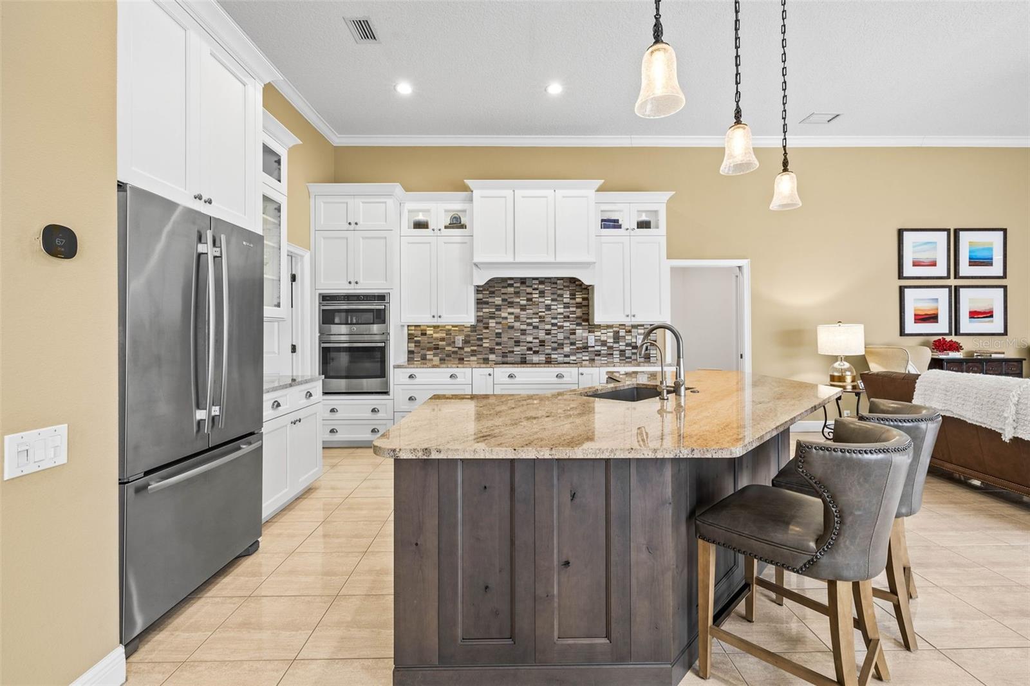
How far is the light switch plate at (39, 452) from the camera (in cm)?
147.9
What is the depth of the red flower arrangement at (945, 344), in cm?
551.6
